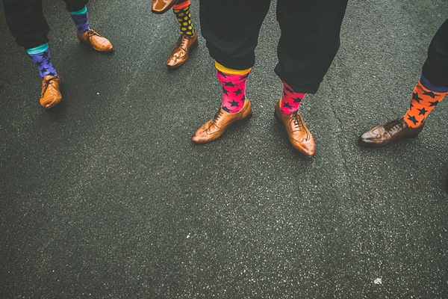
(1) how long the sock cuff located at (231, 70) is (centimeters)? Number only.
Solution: 12.6
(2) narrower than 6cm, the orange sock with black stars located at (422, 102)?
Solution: No.
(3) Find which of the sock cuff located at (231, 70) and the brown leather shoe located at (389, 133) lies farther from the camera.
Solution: brown leather shoe
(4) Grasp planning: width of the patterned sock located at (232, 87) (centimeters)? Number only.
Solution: 8.7
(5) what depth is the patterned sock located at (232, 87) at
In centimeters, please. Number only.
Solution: 112.8
